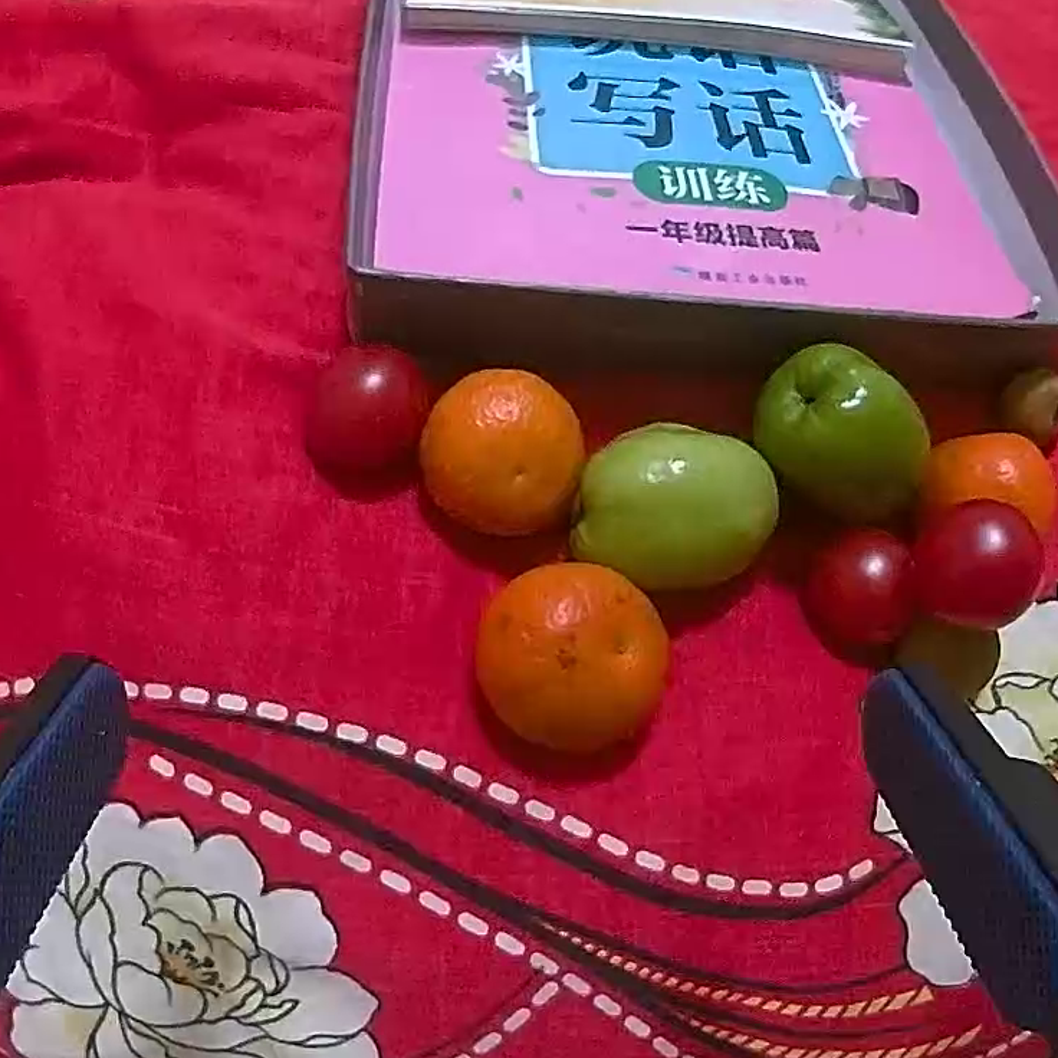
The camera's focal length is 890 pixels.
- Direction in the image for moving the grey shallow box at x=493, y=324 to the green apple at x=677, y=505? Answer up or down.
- Down.
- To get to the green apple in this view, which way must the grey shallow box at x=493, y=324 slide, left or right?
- Right.
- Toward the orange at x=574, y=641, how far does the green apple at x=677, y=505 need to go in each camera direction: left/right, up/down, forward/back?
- 2.4 centimeters to the left, 2.5 centimeters down, 2.0 centimeters back.
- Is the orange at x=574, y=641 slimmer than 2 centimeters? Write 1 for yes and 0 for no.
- 0
